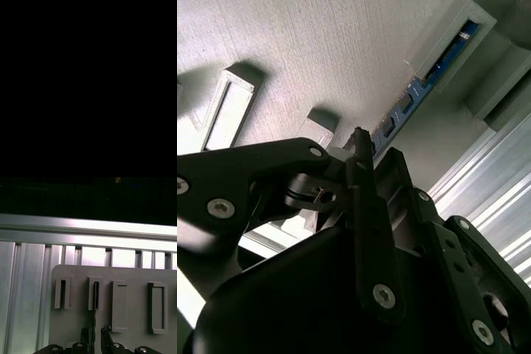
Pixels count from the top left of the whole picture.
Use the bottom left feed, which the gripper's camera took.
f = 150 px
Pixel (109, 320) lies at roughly 18cm from the camera.
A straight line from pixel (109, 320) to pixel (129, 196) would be 93cm long.
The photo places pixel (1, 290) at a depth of 18cm.
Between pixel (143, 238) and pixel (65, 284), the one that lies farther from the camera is pixel (143, 238).
